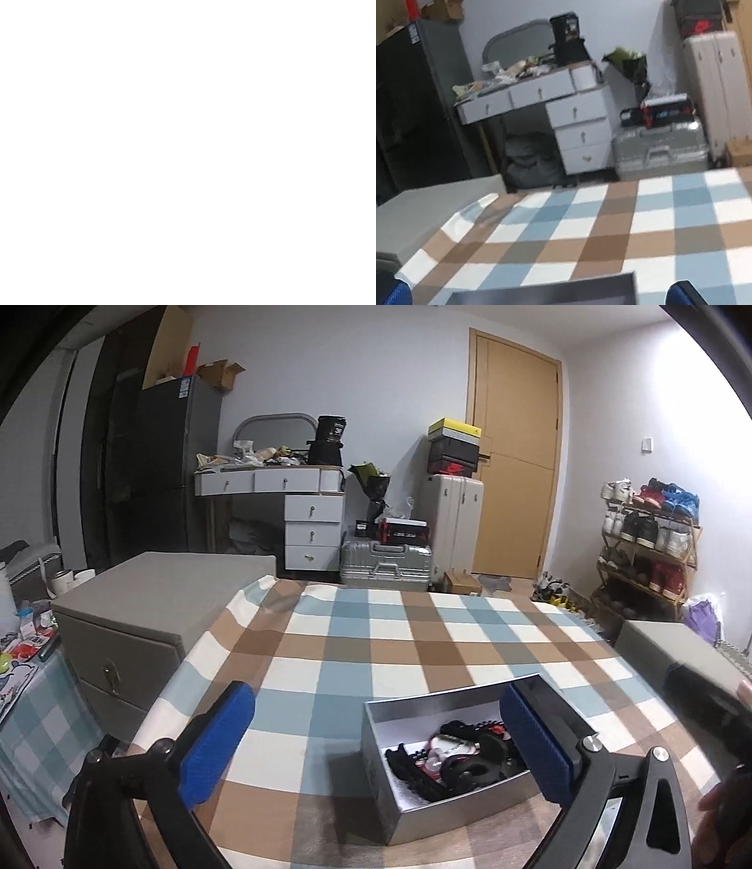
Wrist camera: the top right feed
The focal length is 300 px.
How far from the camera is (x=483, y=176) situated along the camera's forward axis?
7.137ft

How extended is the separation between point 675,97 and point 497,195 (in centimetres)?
106.4

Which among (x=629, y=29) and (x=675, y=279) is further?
(x=629, y=29)

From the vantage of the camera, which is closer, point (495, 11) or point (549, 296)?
point (549, 296)

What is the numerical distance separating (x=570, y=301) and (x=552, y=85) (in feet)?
5.172

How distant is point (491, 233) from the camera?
537mm

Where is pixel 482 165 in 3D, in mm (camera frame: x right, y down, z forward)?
(-600, 94, 2181)

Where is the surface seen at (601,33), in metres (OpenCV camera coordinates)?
(0.270, -0.841, 2.018)

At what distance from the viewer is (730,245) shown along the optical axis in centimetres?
31.9

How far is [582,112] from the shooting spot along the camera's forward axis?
1760 mm

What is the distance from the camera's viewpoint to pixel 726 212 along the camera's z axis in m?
0.391

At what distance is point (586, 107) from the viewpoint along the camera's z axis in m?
1.749

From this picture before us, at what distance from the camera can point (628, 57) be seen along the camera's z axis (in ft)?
5.830

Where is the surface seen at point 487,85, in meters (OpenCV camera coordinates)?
(-0.507, -0.461, 1.970)

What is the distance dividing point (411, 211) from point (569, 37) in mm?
1378

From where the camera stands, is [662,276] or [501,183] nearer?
[662,276]

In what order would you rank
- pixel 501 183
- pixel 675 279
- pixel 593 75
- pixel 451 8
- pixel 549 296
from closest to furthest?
pixel 549 296 → pixel 675 279 → pixel 501 183 → pixel 593 75 → pixel 451 8

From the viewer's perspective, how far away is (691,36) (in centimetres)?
146.5

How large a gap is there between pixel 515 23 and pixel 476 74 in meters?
0.536

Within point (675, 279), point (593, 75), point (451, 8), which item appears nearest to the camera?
point (675, 279)

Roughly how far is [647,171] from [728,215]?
1.104 metres

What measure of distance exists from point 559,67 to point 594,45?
0.428m

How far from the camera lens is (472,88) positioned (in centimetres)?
208.5
